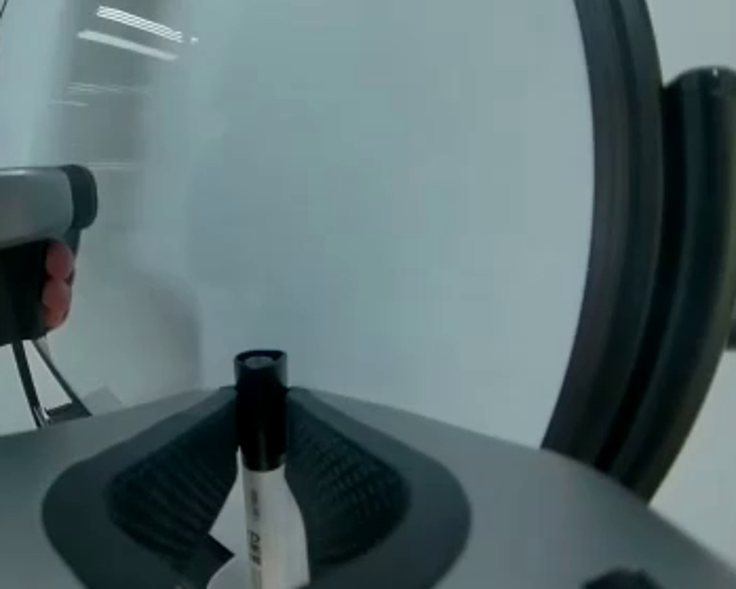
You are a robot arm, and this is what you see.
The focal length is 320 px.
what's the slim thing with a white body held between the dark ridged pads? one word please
marker
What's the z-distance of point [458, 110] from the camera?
It's roughly 95 mm from the lens.
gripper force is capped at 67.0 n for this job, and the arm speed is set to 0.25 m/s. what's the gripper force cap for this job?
the gripper force is capped at 67.0 n.
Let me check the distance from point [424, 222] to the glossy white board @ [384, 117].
I get 39 mm.
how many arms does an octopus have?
an octopus has eight arms.
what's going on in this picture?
a gripper with dark textured fingers is holding a marker in front of a shiny, pale surface that shows reflections of lights and a hand holding a device.
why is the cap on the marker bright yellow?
the cap isn't yellow, it's black.
